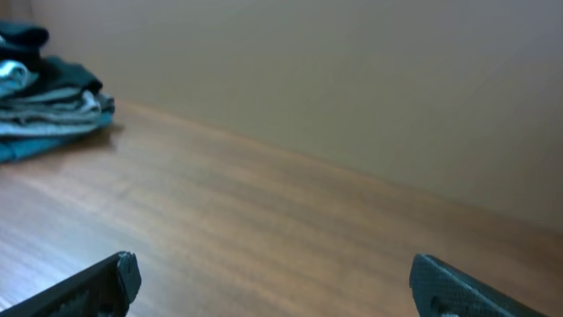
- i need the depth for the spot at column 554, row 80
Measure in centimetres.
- 45.6 cm
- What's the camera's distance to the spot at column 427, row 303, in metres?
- 0.088 m
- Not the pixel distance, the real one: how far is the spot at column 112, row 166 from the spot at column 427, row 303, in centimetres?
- 53.7 cm
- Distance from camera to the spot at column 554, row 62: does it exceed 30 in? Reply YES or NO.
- NO
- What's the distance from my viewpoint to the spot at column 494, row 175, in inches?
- 21.2 in
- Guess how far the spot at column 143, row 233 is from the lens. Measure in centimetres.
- 37.6 cm
